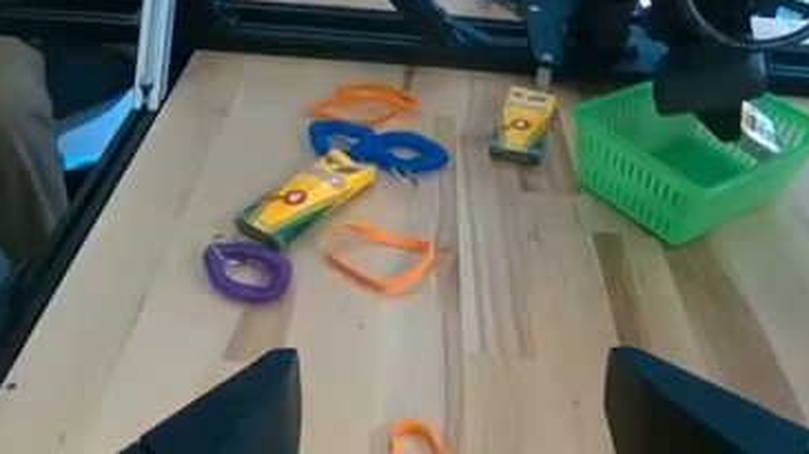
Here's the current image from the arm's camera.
### I need to line up with the purple coil. How far sideways? Report lengths in metres. Tell me briefly.
I'd say 0.106 meters left.

### how far do I still have to push forward to be even with the purple coil
Report lengths in metres. Tell me briefly.
Estimated 0.302 meters.

### What is the lateral distance, with direction, from the gripper tips to the green basket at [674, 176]? Report lengths in metres. Tell me briefly.
0.155 meters right, roughly.

### What is the distance between the camera and the green basket? Report lengths in metres. Tell me briefly.
0.434 meters from the camera.

